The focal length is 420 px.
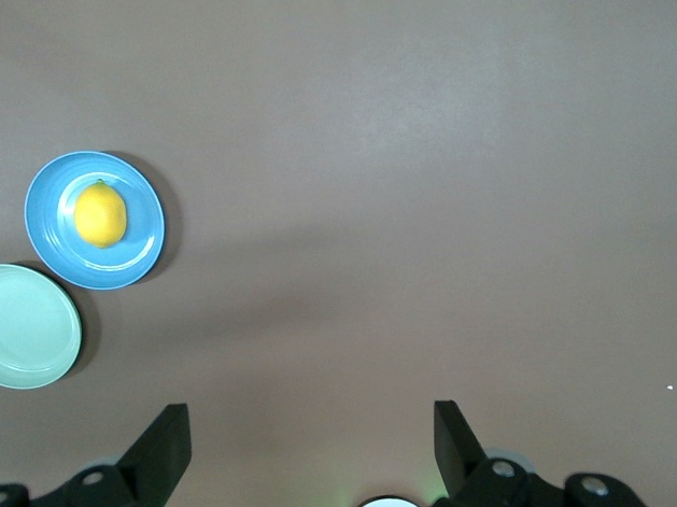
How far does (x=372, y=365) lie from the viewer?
651 mm

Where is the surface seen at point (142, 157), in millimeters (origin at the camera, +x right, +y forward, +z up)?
(-280, 593, 137)

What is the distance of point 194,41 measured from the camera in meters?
0.561

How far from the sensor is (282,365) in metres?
0.653

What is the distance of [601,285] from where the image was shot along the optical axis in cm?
61.9

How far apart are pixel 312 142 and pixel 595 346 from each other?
53.1 centimetres

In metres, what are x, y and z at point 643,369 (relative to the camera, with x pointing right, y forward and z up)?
(0.479, 0.645, -0.183)

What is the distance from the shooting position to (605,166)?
0.583 meters

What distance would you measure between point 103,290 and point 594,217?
2.422 feet

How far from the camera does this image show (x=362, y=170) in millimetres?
591

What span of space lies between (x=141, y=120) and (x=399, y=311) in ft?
1.520

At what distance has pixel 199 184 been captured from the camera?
59.9 cm

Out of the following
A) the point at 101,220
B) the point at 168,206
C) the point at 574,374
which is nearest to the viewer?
the point at 101,220

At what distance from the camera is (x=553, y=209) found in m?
0.597

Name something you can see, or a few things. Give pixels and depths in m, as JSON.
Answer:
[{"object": "blue plate", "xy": [58, 254], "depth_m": 0.604}, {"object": "lemon", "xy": [101, 213], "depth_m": 0.547}]

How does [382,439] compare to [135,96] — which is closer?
[135,96]

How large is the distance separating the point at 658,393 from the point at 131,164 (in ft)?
2.886
